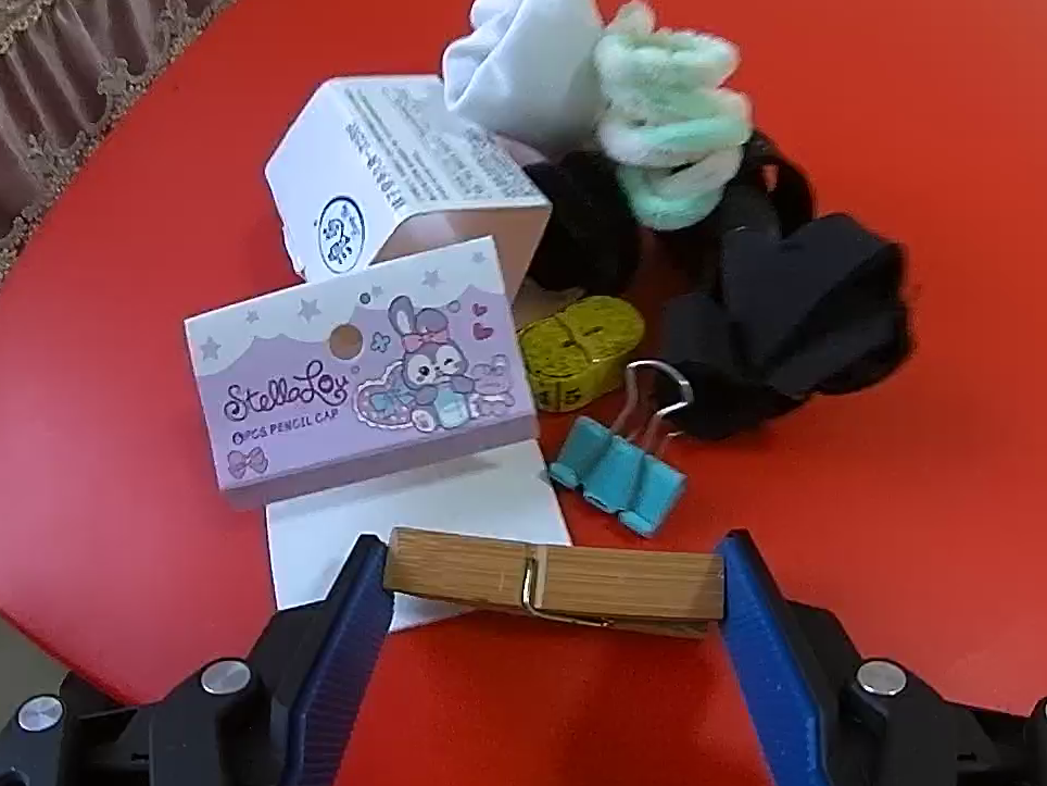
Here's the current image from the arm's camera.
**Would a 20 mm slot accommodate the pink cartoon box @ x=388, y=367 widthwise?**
Nope

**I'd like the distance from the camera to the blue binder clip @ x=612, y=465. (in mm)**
135 mm

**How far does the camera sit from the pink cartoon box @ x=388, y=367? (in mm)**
123 mm

